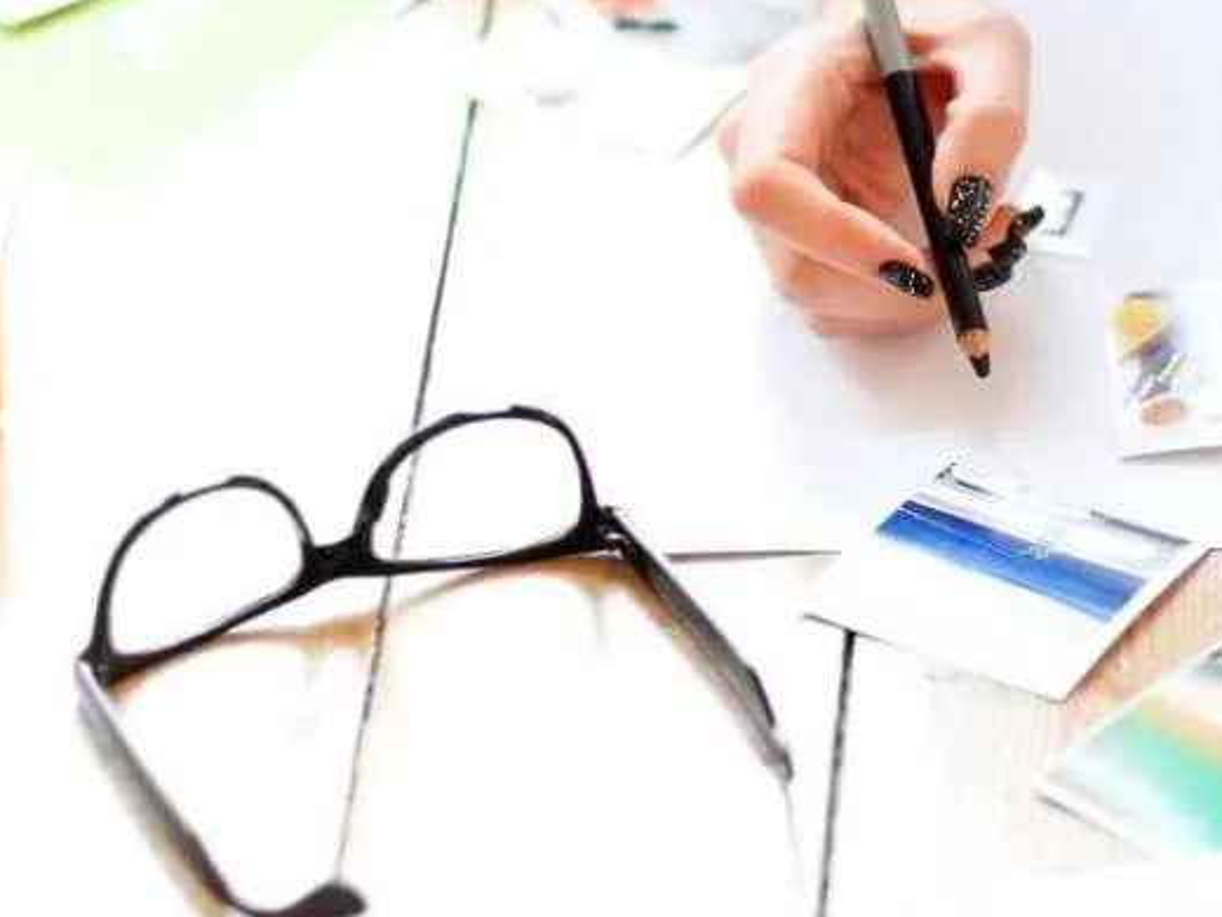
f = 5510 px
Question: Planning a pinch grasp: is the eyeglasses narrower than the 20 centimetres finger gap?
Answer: yes

